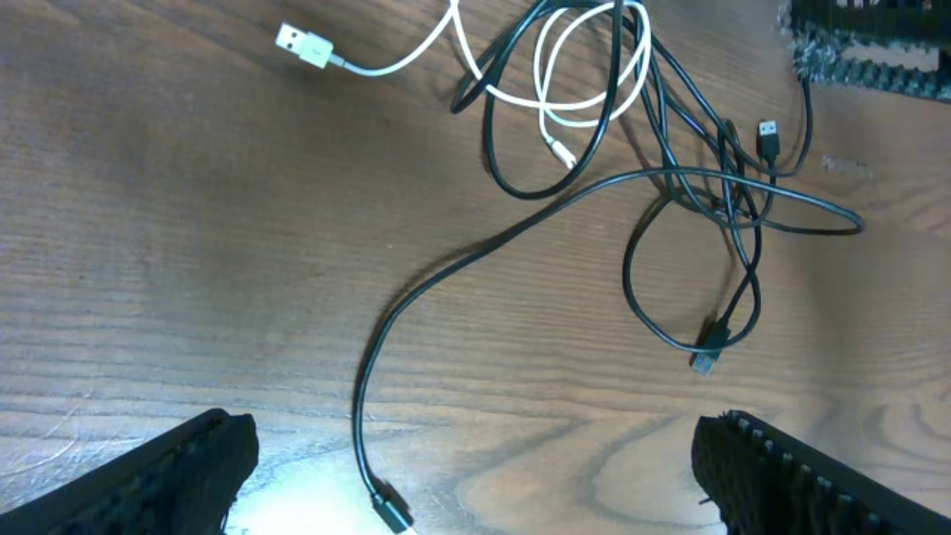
Distance from the fingertips to the small white plug seen at (299,42): 233 mm.
